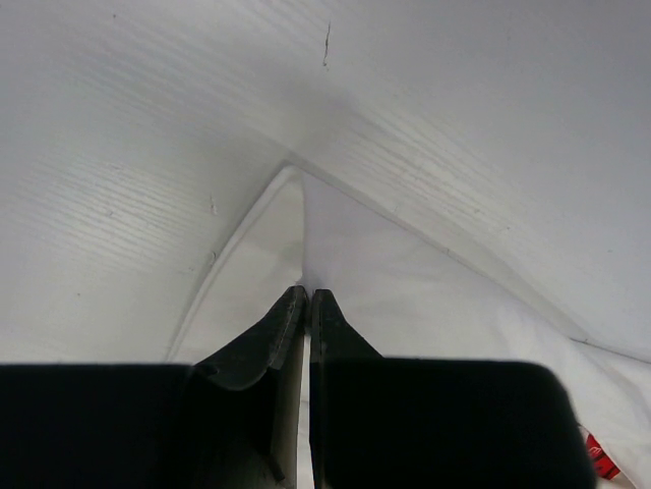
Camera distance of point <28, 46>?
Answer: 15.3 cm
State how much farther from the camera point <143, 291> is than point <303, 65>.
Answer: 3.9 cm
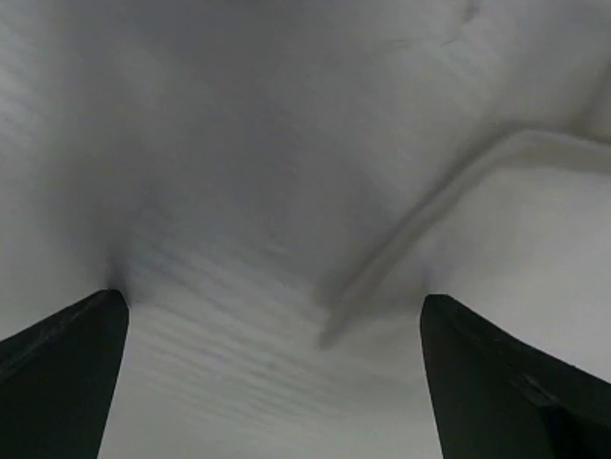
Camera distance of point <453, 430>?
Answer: 11.9 cm
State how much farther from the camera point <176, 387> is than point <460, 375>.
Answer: 5.5 cm
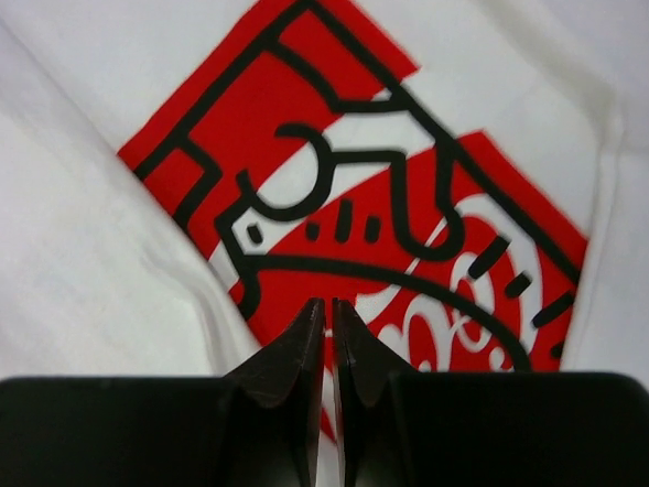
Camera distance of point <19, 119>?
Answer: 19.5 cm
